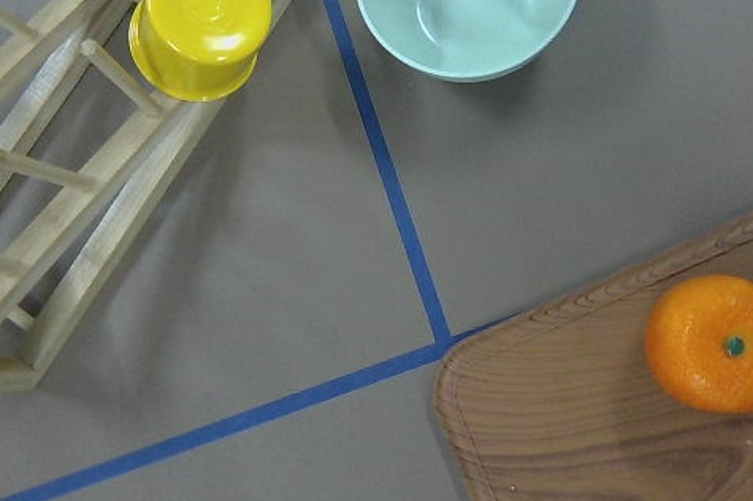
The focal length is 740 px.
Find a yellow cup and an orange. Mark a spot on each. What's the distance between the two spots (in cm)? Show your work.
Yellow cup: pixel (202, 26), depth ≈ 37.8 cm
Orange: pixel (720, 343), depth ≈ 36.7 cm
Offset across the image ≈ 30.6 cm
Depth offset = 37.8 - 36.7 = 1.1 cm
Straight-line distance = sqrt(offset across the image^2 + depth offset^2) = sqrt(30.6^2 + 1.1^2) = 30.6 cm
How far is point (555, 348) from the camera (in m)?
0.423
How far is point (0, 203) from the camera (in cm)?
50.1
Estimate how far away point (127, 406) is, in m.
0.457
